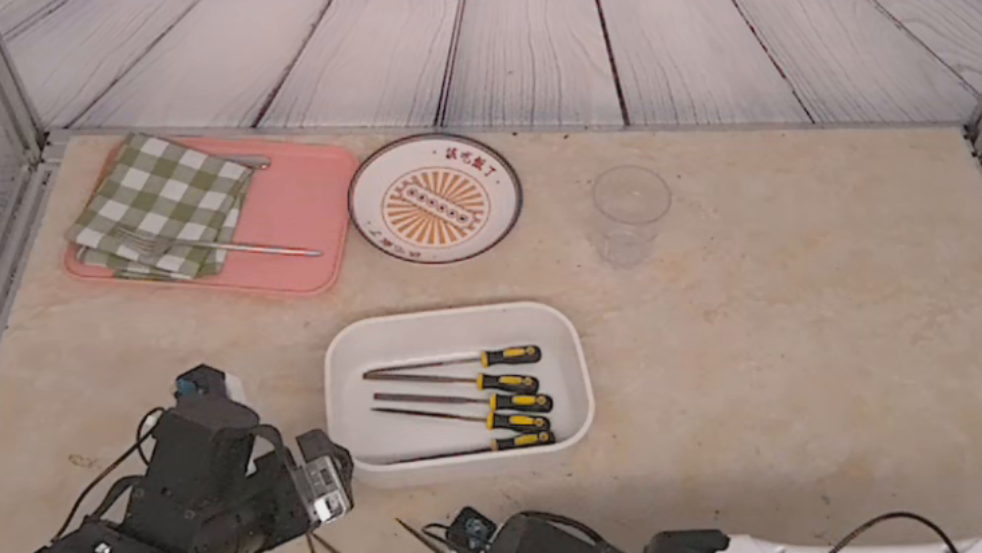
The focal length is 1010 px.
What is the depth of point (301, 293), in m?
1.080
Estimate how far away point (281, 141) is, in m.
1.244
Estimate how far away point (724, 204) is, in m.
1.172
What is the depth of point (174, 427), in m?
0.636
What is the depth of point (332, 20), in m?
1.153
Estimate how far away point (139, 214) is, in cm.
114.3
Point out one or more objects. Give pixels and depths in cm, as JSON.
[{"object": "green checked cloth", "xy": [162, 208], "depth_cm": 114.7}, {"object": "pink plastic tray", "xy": [297, 218], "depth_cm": 114.2}, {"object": "metal rod on tray", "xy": [230, 245], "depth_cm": 112.0}, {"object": "clear plastic cup", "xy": [629, 202], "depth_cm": 110.7}, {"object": "round patterned plate", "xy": [426, 198], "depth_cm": 116.7}]
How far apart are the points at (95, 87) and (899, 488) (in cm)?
98.5
